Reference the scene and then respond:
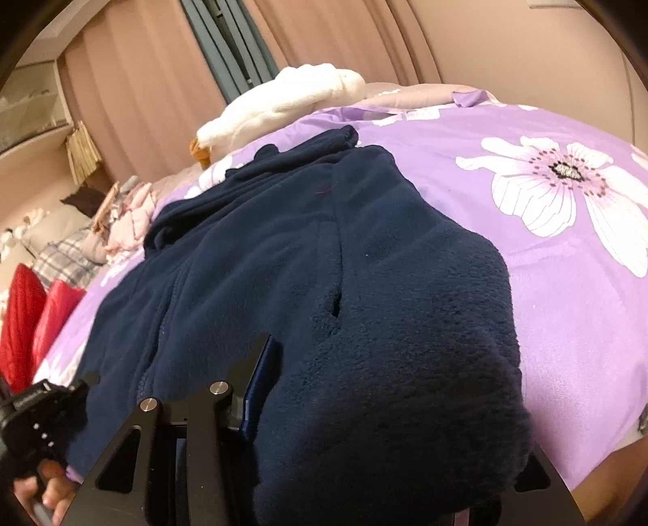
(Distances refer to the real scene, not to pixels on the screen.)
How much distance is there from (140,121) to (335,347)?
5.956 ft

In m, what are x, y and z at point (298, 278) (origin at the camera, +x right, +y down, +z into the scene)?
(-0.013, 0.001, 0.137)

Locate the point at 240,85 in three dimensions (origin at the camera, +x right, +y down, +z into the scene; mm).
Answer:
(-452, -1073, 1049)

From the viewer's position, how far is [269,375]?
0.09 meters

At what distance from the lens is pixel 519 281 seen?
3.76 inches

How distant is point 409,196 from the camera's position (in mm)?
156

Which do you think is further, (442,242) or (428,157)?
(428,157)

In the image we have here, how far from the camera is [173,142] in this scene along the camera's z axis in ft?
3.91

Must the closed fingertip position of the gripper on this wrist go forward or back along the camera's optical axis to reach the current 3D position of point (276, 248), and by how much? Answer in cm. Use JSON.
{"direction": "forward", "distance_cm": 3.5}

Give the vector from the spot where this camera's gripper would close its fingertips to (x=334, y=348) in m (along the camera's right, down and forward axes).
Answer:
(0.004, -0.010, -0.041)

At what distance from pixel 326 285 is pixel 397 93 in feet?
2.34

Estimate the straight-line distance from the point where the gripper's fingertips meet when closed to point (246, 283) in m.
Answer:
0.06

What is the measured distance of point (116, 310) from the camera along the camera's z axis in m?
0.21

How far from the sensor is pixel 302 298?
0.408ft

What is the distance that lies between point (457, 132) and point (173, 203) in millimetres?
475

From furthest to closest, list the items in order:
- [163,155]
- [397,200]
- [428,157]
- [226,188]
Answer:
[163,155] → [226,188] → [428,157] → [397,200]

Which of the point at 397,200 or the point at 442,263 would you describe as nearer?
the point at 442,263

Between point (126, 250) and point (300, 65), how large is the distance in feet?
4.13

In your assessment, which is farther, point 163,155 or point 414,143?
point 163,155

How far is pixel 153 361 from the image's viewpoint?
127mm

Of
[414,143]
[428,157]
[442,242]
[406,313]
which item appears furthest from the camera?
[414,143]

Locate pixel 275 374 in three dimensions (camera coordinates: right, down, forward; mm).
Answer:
(-18, 39, 92)

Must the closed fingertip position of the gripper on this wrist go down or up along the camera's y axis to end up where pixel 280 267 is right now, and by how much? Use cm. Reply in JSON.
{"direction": "up", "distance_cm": 4.2}

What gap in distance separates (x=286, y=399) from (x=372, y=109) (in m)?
0.65

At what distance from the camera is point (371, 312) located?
0.319 ft

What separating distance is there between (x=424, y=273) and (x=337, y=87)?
0.69m

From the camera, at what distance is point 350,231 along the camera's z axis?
0.513 feet
